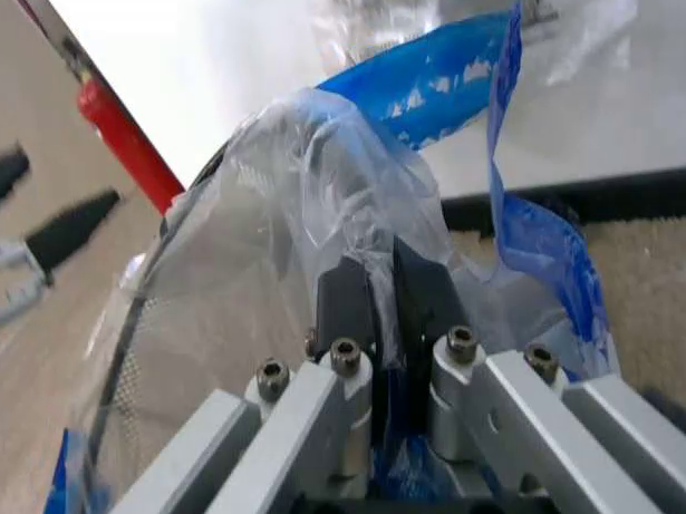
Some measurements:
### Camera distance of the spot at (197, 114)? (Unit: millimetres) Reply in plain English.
Close to 698 mm.

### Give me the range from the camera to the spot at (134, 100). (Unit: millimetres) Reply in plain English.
About 771 mm.

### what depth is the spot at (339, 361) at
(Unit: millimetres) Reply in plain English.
Close to 86 mm.

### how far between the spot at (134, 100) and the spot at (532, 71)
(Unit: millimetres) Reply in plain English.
Estimated: 774 mm.

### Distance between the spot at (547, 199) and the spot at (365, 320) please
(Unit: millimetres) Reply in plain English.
Close to 452 mm.

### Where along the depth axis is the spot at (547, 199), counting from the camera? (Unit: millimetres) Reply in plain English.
467 mm or so.

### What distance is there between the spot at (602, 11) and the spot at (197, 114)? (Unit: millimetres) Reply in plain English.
It's about 640 mm.

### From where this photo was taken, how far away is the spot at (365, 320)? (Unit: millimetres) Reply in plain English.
That's 99 mm.

